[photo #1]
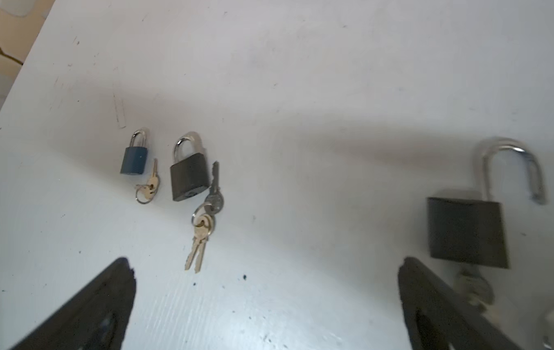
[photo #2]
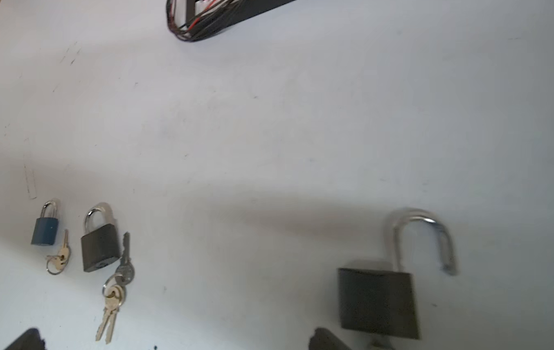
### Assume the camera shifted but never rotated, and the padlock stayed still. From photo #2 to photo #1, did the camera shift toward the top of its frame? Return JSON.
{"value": "no"}

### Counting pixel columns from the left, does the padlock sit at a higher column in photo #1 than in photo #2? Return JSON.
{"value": "yes"}

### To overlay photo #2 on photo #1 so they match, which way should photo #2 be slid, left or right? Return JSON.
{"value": "right"}

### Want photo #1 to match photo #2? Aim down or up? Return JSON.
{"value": "up"}

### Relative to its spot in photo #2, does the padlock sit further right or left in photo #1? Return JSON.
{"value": "right"}

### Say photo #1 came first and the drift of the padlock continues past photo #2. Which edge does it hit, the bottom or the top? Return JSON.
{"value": "the bottom"}

